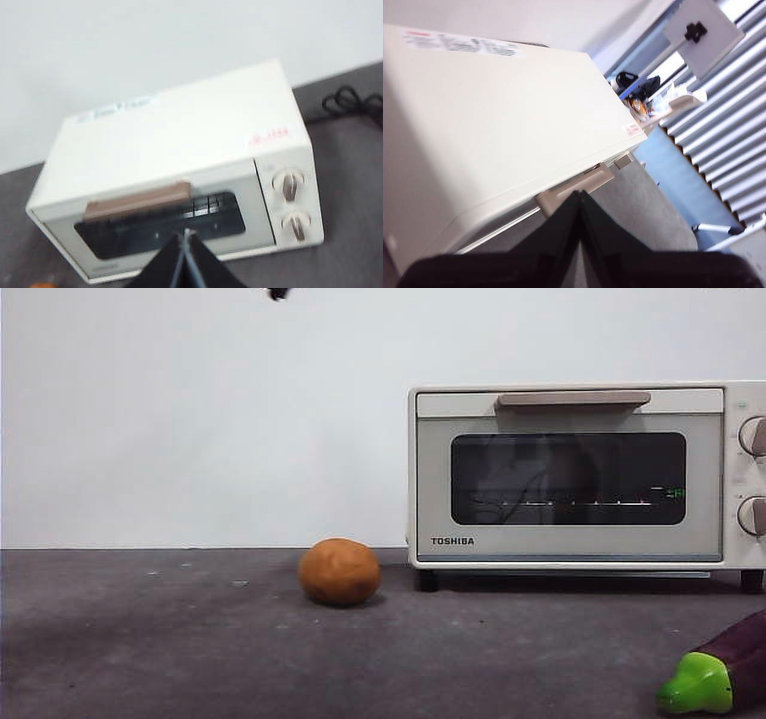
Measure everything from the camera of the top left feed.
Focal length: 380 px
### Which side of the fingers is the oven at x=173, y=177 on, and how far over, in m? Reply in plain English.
Seen from the wrist camera, the oven at x=173, y=177 is offset from the fingertips by 0.016 meters left.

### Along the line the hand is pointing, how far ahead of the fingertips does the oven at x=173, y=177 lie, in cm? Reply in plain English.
The gripper's remaining advance to be level with the oven at x=173, y=177 is 29.5 centimeters.

